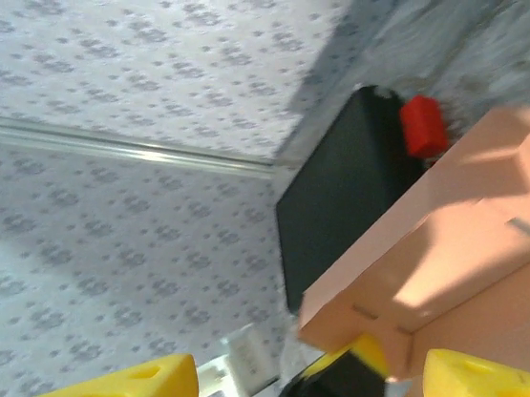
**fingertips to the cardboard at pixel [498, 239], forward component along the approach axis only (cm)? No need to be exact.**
13 centimeters.

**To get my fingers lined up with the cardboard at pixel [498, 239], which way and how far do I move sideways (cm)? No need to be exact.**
12 centimeters to the right.

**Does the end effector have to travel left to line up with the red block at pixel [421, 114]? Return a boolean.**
False

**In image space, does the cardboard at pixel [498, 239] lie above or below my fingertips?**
Above.

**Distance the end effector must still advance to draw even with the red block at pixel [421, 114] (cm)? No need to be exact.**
33 centimeters.

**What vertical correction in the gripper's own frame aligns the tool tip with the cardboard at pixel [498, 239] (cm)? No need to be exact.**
3 centimeters down.

